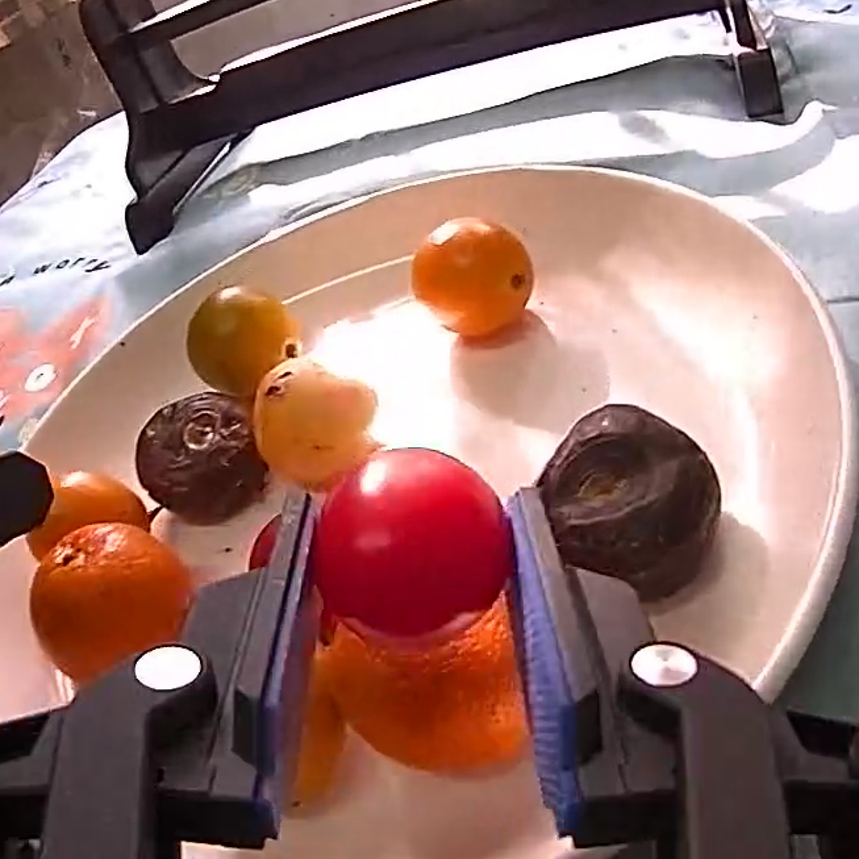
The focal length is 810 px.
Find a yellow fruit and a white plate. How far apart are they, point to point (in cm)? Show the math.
Yellow fruit: pixel (315, 416), depth ≈ 21.7 cm
White plate: pixel (666, 303), depth ≈ 23.7 cm
Difference in the image plane ≈ 10.7 cm
Depth difference = 23.7 - 21.7 = 2.0 cm
Total distance = √(difference in the image plane² + depth difference²) = √(10.7² + 2.0²) = 10.9 cm
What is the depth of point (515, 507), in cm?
11.5
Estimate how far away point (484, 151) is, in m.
0.361
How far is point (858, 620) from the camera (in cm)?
14.2
